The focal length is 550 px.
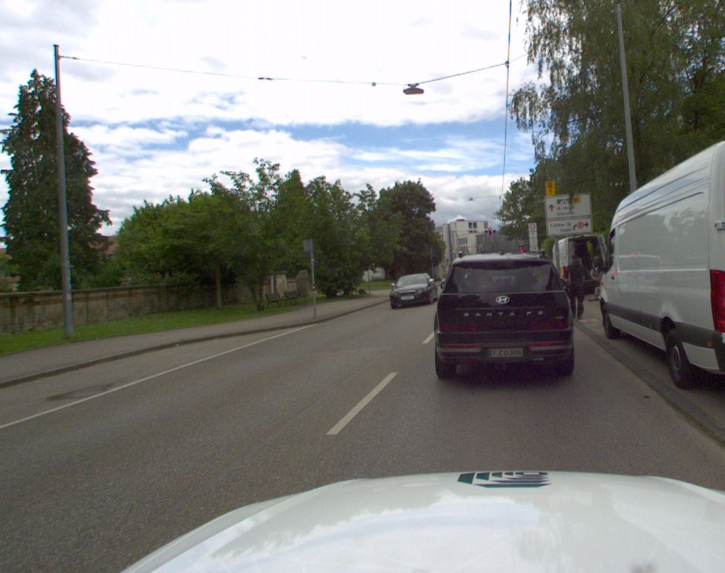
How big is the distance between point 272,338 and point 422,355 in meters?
7.47

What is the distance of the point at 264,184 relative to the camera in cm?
2507

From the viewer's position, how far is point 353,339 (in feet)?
42.8

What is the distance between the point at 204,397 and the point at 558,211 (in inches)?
732

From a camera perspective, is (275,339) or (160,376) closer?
(160,376)

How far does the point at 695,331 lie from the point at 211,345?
12.9 meters

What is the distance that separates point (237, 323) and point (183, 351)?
6.20 meters

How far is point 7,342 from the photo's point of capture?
18.5m

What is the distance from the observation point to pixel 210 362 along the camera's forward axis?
1201 centimetres

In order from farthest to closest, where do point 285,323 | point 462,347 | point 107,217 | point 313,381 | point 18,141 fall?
point 107,217 → point 18,141 → point 285,323 → point 313,381 → point 462,347

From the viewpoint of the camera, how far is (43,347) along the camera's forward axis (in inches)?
650

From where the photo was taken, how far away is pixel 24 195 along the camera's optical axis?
5247cm

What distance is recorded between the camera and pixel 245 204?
79.1 ft

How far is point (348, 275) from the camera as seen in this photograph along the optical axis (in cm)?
3624

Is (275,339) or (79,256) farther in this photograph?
(79,256)

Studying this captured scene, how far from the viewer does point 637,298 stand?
7.31 metres

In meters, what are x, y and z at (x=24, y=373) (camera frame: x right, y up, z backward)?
(-6.11, -1.58, -12.40)

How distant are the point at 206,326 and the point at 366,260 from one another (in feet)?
61.4

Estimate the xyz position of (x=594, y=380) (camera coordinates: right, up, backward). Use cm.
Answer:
(298, -121, -665)

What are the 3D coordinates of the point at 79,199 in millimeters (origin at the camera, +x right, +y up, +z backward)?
(-22188, 7278, -52121)

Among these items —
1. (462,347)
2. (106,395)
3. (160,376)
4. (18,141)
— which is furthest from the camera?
(18,141)

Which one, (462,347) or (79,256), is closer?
(462,347)

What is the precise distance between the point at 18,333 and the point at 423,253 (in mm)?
44126
